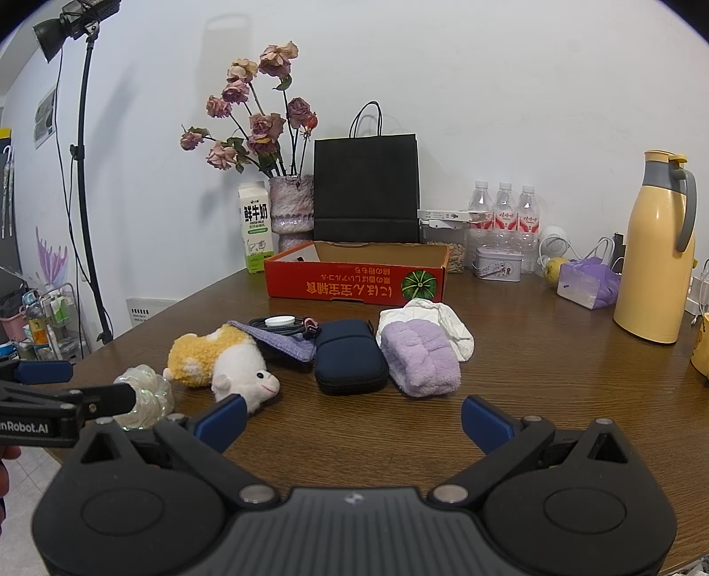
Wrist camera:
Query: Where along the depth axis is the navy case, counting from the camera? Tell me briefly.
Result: The navy case sits 13.2 in from the camera.
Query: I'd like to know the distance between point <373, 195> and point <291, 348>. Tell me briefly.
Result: Point <373, 195> and point <291, 348> sit about 19.9 in from each other.
